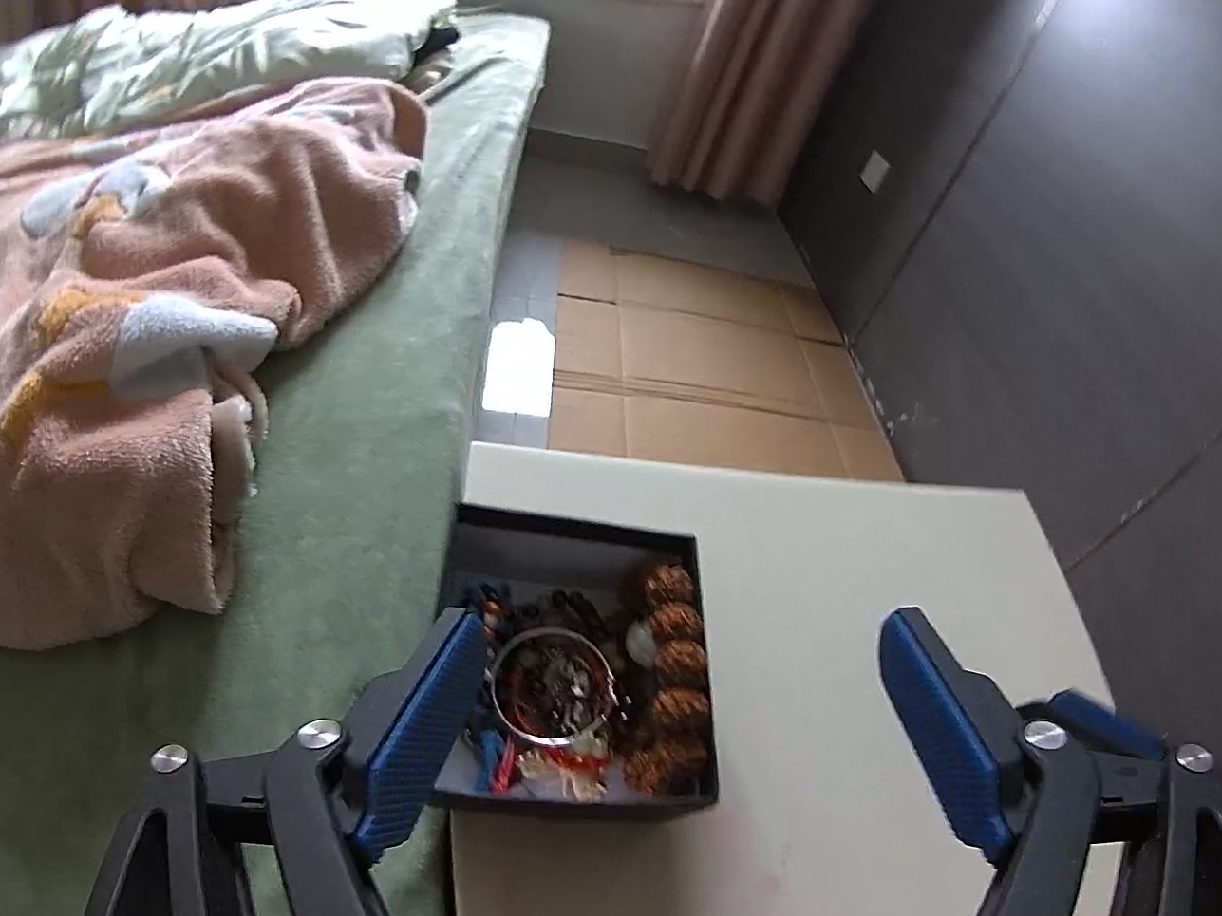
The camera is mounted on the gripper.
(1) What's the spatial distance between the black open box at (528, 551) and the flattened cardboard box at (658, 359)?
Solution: 910 millimetres
